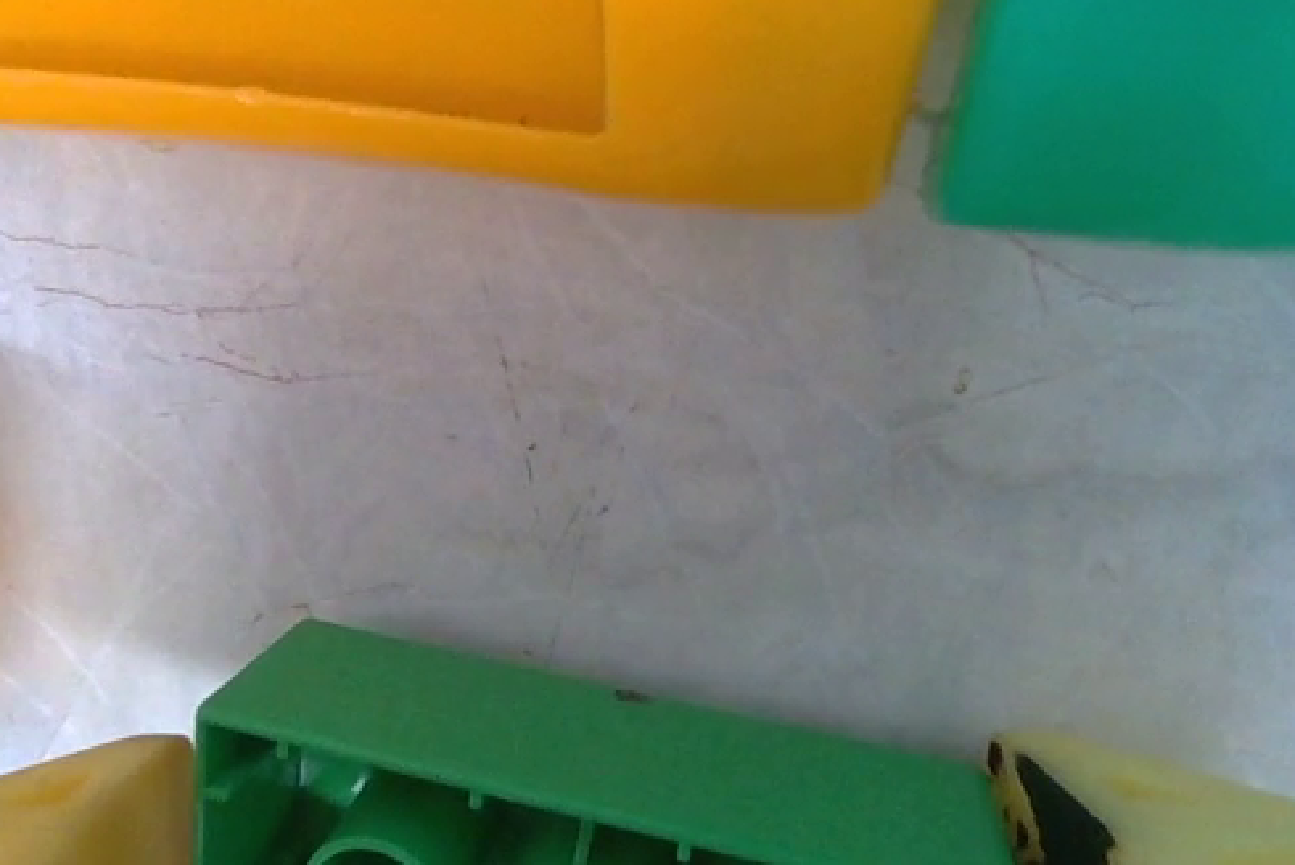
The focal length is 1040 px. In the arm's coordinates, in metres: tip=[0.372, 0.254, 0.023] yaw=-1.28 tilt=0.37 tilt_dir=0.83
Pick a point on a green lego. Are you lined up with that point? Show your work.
Green lego: pixel (458, 842)
Going straight down, the gripper lands at: (588, 789)
Gap right in the picture ≈ -0.009 m
Gap up in the picture ≈ -0.002 m
Picture right, in the arm's axes = (cos(yaw), sin(yaw)) = (cos(-1.28), sin(-1.28)) = (0.287, -0.958)
Picture up, in the arm's axes = (-sin(yaw), cos(yaw)) = (0.958, 0.287)
Move = gap right × picture right + gap up × picture up = -0.009 × (0.287, -0.958) + (-0.002) × (0.958, 0.287) = (-0.004, 0.008) m
Goal = tip + move = (0.372, 0.254) + (-0.004, 0.008) = (0.368, 0.262) m
Distance to move = √((-0.004)² + 0.008²) = 0.009 m
Lined up (within 0.02 m)? 0.009 < 0.02, so yes
